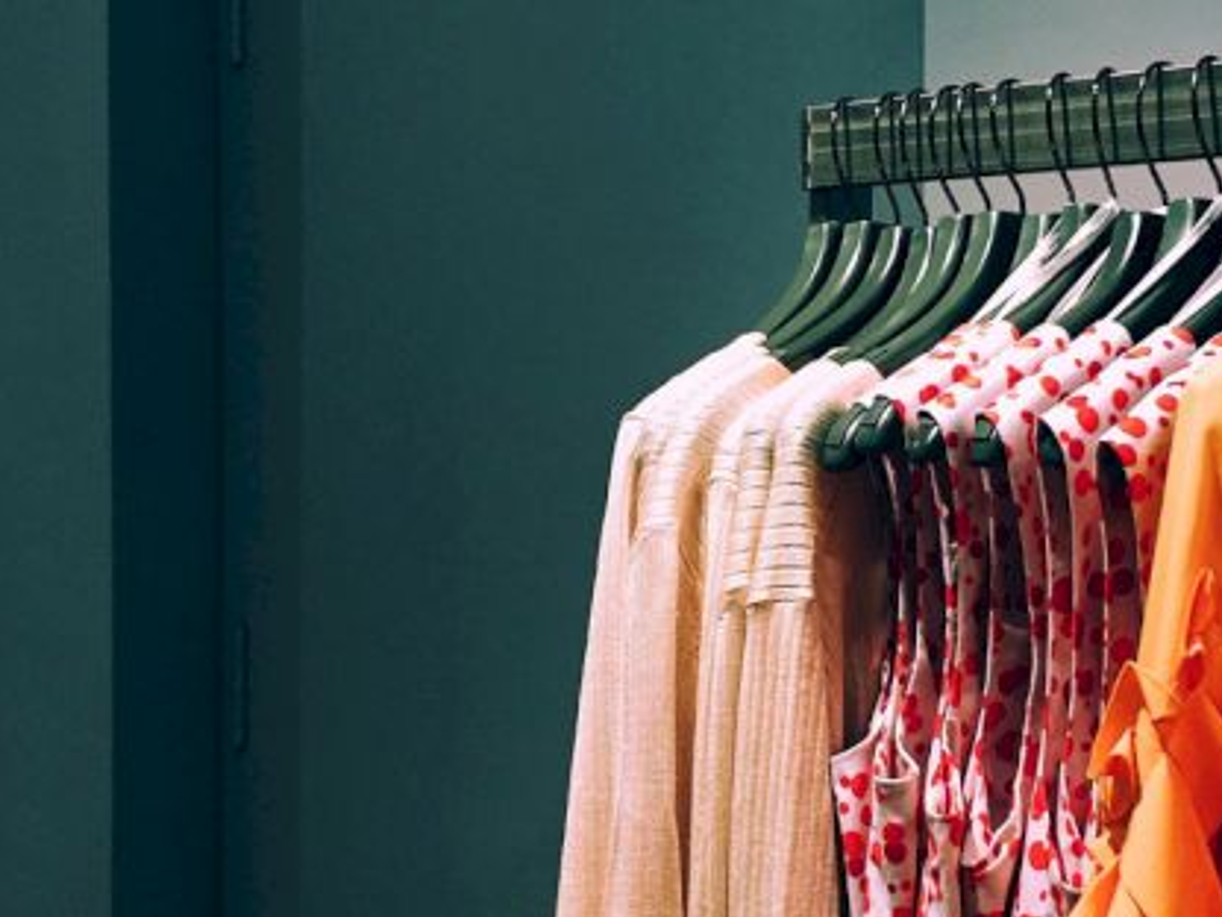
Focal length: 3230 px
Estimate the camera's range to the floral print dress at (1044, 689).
From the viewpoint of this photo, the floral print dress at (1044, 689) is 225 cm away.

